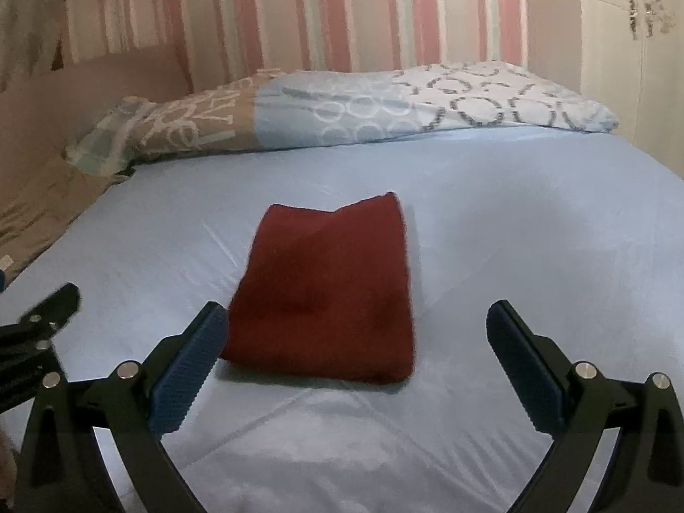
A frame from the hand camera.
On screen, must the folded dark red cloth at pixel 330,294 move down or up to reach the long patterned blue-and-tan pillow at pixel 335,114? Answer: Up
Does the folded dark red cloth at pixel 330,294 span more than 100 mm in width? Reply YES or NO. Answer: YES
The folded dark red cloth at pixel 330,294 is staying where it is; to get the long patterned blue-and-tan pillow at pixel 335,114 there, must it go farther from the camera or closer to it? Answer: Closer
